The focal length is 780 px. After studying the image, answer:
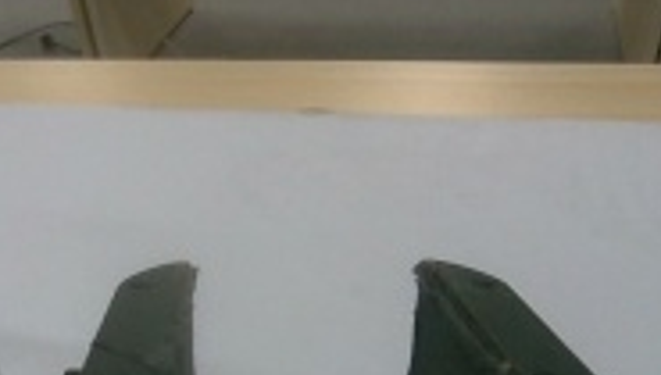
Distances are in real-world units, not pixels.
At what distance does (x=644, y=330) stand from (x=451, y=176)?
10.3cm

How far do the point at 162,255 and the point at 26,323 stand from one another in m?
0.057

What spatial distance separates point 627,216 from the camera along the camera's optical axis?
0.986 feet

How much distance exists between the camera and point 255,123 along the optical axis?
374mm

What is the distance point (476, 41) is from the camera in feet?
6.703

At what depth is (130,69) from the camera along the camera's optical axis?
1.579ft

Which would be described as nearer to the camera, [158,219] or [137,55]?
[158,219]

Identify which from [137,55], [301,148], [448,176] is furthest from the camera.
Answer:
[137,55]

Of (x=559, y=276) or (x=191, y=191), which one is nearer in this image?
(x=559, y=276)

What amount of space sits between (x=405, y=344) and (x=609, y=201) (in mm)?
109

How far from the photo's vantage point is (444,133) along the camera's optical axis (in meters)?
0.357

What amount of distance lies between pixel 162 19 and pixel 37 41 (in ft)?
1.296

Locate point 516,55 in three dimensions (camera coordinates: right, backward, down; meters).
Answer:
(0.434, -1.962, -0.308)

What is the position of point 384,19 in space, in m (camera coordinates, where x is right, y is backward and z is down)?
(0.137, -2.193, -0.447)

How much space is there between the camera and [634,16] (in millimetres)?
1794

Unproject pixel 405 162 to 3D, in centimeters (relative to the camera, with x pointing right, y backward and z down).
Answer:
(3.1, -33.8, -1.0)

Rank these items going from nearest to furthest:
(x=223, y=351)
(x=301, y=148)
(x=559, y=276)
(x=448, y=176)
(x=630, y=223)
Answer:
(x=223, y=351) < (x=559, y=276) < (x=630, y=223) < (x=448, y=176) < (x=301, y=148)

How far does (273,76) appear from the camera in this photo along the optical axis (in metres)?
0.461

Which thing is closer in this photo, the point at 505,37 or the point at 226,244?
the point at 226,244

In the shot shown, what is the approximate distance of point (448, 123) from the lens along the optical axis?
0.365 metres

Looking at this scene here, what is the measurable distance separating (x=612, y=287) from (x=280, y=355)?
0.369 ft

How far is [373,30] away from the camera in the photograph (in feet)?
7.021

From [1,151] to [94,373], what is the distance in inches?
12.87
